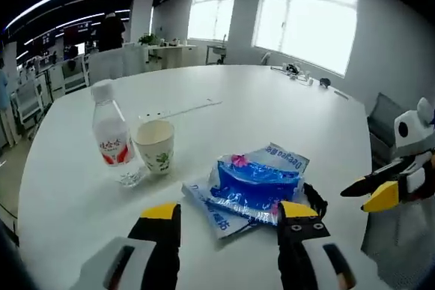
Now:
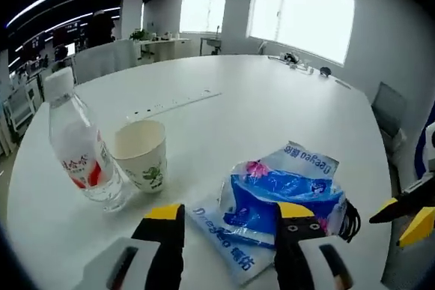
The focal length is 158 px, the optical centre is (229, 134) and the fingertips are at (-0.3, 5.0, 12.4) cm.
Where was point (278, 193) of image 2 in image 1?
[254, 178]
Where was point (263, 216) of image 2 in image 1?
[240, 193]
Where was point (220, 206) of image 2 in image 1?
[208, 183]
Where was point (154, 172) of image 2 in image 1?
[164, 157]
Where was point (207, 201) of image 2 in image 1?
[201, 180]
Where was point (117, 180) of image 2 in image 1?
[136, 162]
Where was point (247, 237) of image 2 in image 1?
[227, 207]
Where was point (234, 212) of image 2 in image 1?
[218, 188]
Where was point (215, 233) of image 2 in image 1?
[203, 201]
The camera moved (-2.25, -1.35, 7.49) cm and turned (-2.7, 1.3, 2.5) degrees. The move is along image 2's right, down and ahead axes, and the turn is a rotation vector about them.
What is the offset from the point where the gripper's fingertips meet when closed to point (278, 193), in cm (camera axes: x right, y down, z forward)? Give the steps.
Match in image 1: (254, 178)
Lens distortion: too large to triangulate
Depth by eye: about 17.3 cm
Right of the camera: about 5.9 cm
Down from the camera: about 7.0 cm
From the fingertips = (right, down, depth) - fingertips = (5.9, 7.0, 17.3) - (-0.3, 5.0, 12.4) = (6.2, 2.0, 4.9) cm
Between the fingers? no
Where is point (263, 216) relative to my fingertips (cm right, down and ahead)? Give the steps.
Match in image 1: (240, 193)
Lens distortion: too large to triangulate
Depth by eye: about 15.0 cm
Right of the camera: about 3.6 cm
Down from the camera: about 8.7 cm
From the fingertips = (right, down, depth) - fingertips = (3.6, 8.7, 15.0) - (-0.3, 5.0, 12.4) = (3.9, 3.7, 2.6) cm
Between the fingers? no
